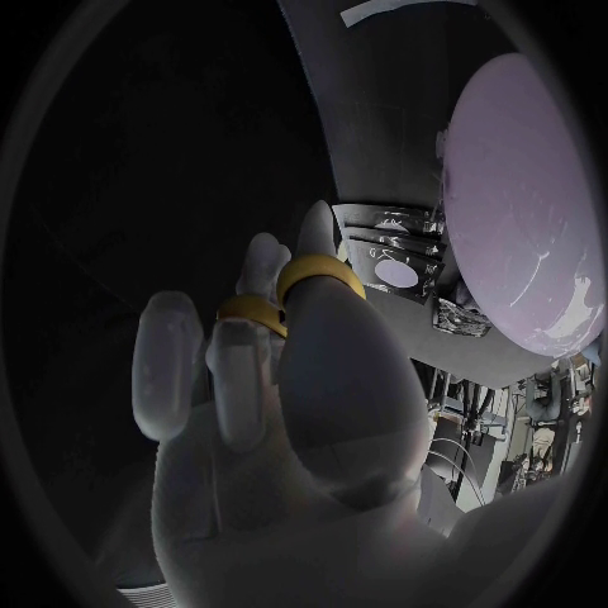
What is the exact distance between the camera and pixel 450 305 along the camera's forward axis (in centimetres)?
24.0

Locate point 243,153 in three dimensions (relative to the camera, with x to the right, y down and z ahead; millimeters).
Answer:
(-152, -331, 390)

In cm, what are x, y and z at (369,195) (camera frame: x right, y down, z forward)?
(9.9, -12.2, 21.1)

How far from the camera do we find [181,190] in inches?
11.71

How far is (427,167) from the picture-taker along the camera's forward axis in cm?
13.8

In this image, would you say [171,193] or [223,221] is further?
[223,221]

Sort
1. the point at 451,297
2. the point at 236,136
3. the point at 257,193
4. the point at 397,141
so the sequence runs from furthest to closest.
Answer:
the point at 257,193 → the point at 236,136 → the point at 451,297 → the point at 397,141

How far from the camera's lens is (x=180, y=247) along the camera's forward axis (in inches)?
12.96

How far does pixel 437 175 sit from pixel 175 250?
0.476m

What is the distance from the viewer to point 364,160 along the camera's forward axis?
0.573 feet

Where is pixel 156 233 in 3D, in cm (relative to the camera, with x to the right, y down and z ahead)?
(-30.3, -11.9, 27.7)

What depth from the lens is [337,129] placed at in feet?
0.521

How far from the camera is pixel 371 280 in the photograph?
0.351 meters

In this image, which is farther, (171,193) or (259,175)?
(259,175)

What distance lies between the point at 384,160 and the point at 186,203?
0.391 m

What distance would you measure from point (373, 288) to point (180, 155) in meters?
0.504

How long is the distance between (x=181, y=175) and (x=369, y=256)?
422mm

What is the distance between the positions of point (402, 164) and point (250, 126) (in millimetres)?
436

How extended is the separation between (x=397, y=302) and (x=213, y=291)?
1.520ft

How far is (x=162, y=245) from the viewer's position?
0.294m

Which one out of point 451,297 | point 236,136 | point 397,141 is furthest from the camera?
point 236,136

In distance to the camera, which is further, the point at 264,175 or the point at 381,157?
the point at 264,175

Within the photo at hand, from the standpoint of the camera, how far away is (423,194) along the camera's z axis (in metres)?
0.164
